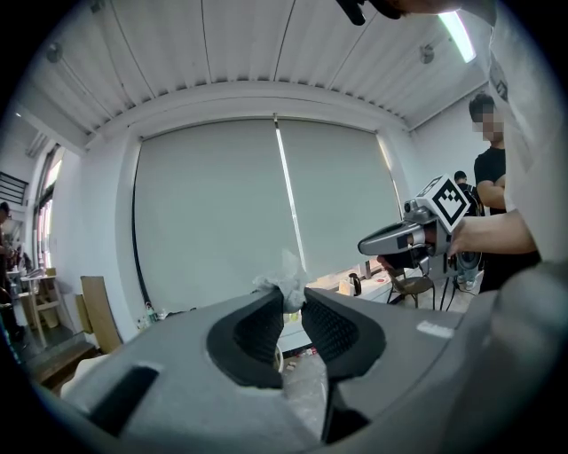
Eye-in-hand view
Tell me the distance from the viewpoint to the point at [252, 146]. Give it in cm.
It's about 130.3cm away.
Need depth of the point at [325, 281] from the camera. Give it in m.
Roughly 1.517m from the viewpoint.
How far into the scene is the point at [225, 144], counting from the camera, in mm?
I'd estimate 1248mm.
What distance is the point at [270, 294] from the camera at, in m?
Looks like 0.094m.
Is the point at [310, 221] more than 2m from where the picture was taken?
No
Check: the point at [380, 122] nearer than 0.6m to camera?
No
